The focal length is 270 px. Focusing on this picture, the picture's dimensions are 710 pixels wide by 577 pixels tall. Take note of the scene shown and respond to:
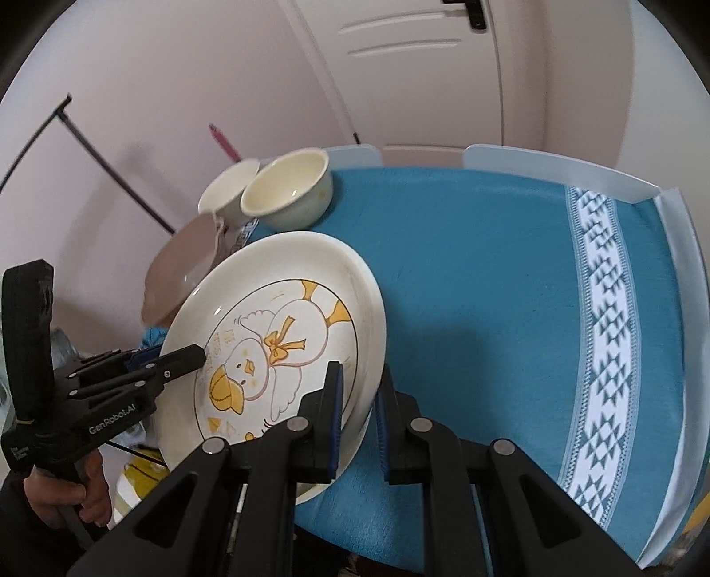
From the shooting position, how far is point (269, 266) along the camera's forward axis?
0.585ft

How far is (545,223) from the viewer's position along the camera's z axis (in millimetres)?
213

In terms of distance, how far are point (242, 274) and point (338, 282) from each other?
2.96 inches

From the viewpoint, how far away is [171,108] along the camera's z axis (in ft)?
1.686

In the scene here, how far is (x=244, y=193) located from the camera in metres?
0.302

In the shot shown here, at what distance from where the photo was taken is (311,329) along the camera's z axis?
0.158m

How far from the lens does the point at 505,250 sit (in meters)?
0.216

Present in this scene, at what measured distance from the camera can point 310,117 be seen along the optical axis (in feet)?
3.485

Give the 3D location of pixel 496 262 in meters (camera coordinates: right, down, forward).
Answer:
(0.124, -0.030, 0.213)

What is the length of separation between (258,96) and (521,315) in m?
1.083

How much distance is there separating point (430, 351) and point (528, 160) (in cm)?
23.2

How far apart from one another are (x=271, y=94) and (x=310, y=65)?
33.5cm

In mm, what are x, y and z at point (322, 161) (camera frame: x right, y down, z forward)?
(-36, -158, 287)

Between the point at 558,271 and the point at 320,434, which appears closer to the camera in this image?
the point at 320,434

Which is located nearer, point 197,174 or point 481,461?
point 481,461

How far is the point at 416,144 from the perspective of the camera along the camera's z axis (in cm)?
125.8

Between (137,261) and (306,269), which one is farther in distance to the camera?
(137,261)

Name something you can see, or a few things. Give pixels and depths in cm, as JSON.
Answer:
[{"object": "low translucent edge guard", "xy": [555, 167], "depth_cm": 21.2}, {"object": "yellow duck drawing", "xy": [275, 342], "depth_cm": 16.3}, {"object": "blue cloth", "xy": [488, 284], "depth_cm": 20.8}]
